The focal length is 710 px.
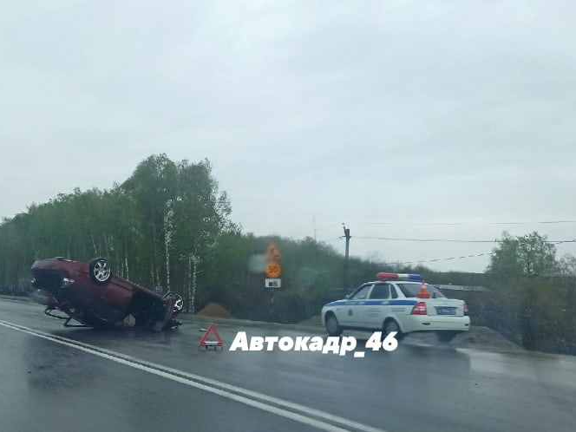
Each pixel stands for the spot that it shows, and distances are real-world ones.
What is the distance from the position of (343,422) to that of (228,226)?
155 ft

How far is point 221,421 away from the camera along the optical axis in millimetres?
7784

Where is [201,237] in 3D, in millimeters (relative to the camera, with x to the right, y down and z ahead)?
(-6304, 1553, 51552)

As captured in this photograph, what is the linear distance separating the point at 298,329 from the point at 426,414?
52.8 ft

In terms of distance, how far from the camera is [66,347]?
15725 mm

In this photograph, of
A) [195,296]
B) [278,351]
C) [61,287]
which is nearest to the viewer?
[278,351]

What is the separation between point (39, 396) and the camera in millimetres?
9200

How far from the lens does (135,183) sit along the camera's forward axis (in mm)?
53726

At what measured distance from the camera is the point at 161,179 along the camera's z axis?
170ft

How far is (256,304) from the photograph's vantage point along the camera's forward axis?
162 ft

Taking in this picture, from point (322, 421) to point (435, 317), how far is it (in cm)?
922

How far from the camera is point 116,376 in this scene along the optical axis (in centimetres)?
1104

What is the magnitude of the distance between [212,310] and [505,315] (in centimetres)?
2060

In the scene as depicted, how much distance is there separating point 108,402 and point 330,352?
713 cm

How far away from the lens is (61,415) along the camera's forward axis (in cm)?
799

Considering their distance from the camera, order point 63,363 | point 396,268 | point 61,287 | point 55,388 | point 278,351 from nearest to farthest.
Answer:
point 55,388 → point 63,363 → point 278,351 → point 61,287 → point 396,268

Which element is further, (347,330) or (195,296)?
(195,296)

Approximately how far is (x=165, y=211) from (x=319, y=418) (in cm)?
4512

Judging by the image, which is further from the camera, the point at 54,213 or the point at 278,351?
the point at 54,213

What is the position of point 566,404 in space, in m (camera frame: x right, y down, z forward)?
(3.49, 2.37, 9.07)

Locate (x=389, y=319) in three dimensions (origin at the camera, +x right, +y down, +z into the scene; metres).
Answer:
(2.42, 2.47, 17.05)

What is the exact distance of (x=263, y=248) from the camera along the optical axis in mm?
50752
